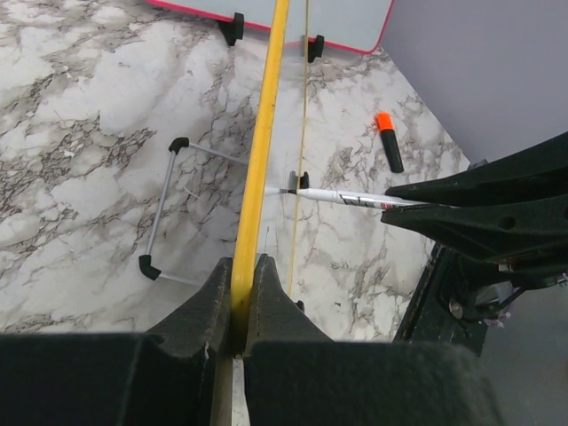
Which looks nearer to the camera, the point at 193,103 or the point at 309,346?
the point at 309,346

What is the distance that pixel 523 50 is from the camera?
69.4 cm

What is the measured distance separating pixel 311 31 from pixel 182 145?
0.990ft

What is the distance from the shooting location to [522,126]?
765mm

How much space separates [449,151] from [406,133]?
132 millimetres

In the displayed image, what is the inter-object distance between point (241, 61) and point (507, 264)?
403mm

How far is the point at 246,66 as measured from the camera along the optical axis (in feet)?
1.703

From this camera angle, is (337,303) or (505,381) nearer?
(337,303)

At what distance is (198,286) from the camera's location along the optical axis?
364mm

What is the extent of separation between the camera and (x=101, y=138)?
35.9 cm

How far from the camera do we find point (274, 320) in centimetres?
8.5

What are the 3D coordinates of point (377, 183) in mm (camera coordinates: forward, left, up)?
(598, -143, 46)

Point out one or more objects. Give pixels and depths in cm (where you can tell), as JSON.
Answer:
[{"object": "wire stand", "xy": [159, 204]}, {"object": "orange-capped pen", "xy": [390, 142], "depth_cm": 63.8}]

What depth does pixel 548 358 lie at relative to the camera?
70.1cm

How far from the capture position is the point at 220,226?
40.3 centimetres

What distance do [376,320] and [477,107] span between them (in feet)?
1.740

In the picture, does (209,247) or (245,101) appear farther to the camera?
(245,101)

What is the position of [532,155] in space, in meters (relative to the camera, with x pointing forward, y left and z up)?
(0.230, -0.145, 0.033)
